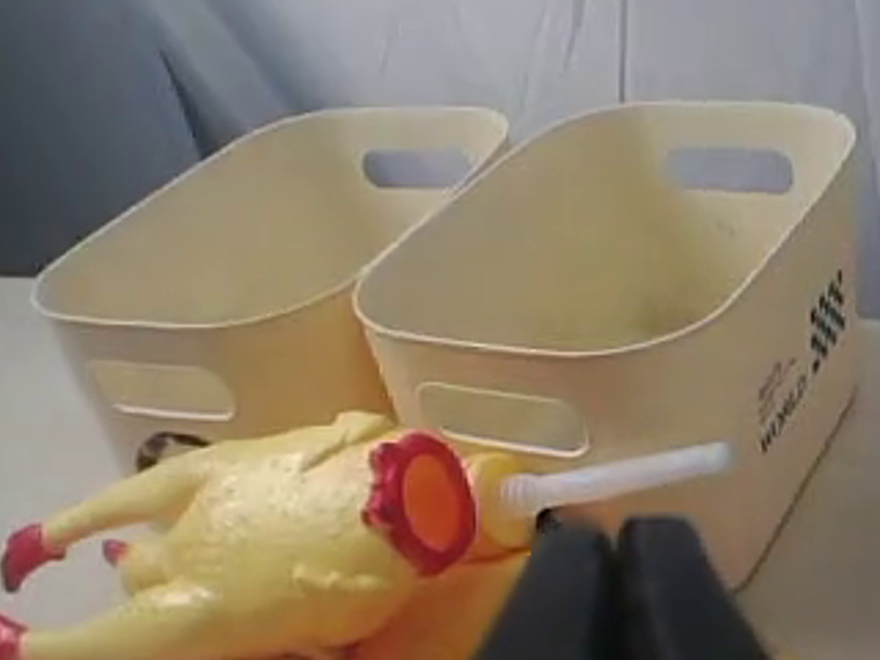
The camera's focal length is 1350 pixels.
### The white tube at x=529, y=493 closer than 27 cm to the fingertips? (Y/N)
N

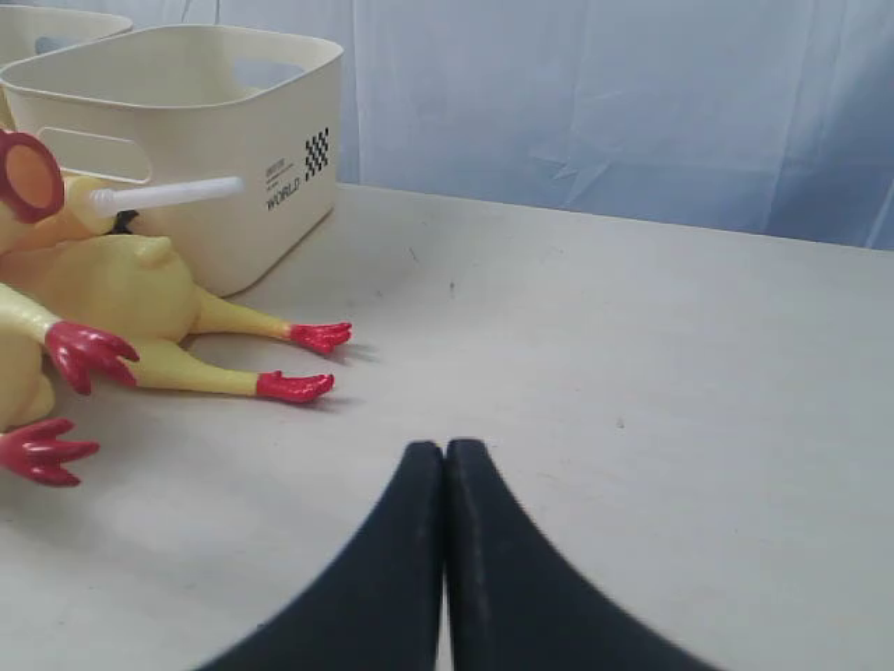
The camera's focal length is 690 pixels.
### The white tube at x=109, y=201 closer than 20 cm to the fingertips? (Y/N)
N

